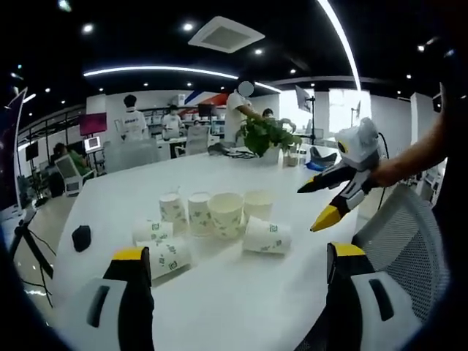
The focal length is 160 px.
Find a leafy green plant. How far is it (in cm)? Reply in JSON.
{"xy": [264, 133], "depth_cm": 81.0}
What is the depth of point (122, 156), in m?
0.879
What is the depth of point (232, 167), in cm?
88.8
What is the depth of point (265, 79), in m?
4.947
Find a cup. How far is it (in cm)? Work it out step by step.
Position in the image: (224, 205)
Endpoints: (211, 216), (241, 216)
Span in the image = 241 − 211 = 30 px
Actual span ≈ 6.0 cm
Depth = focal length × actual span ÷ span in the image = 160 × 6.0 ÷ 30 = 32.0 cm
